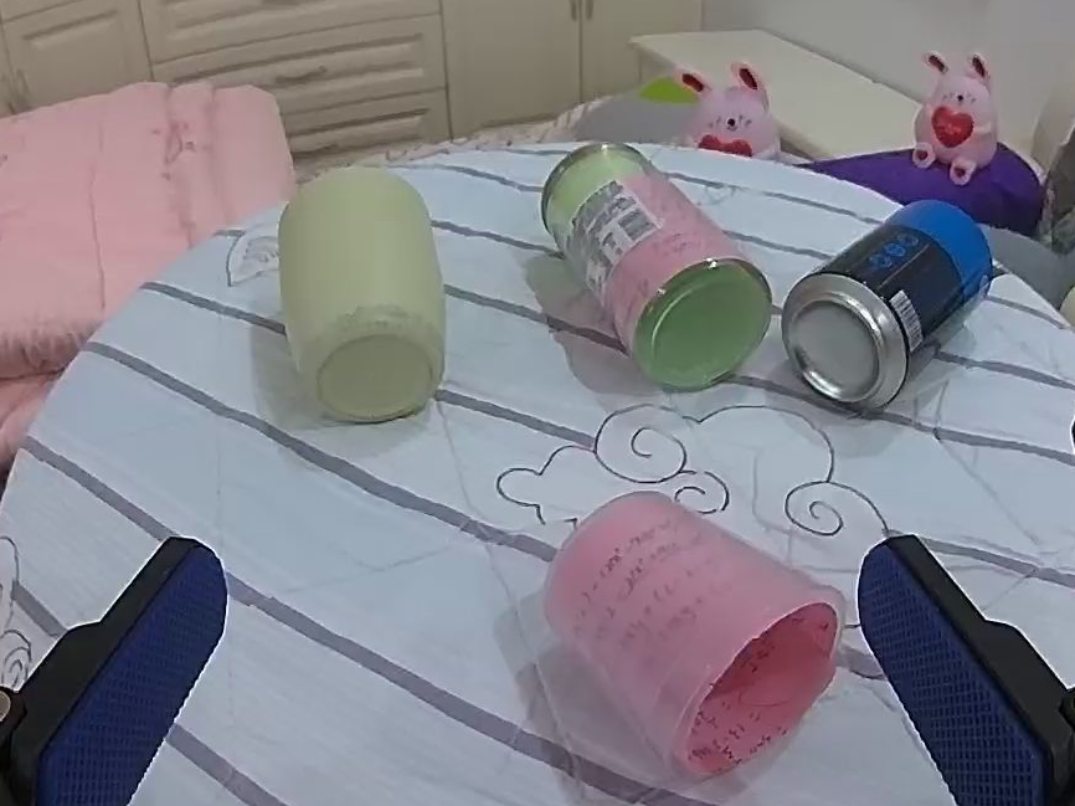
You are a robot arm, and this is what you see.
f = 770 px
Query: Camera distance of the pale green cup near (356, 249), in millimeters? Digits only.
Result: 319
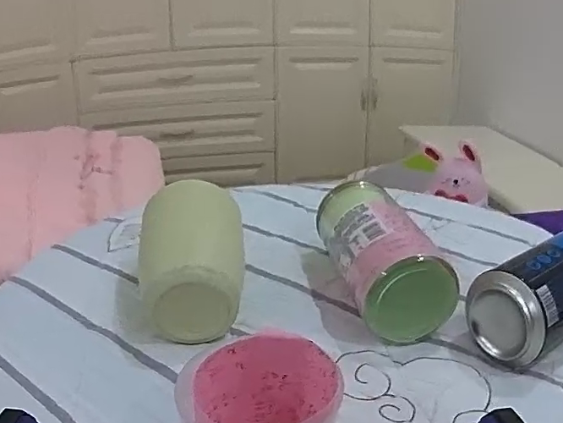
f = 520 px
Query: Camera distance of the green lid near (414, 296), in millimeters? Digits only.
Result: 313
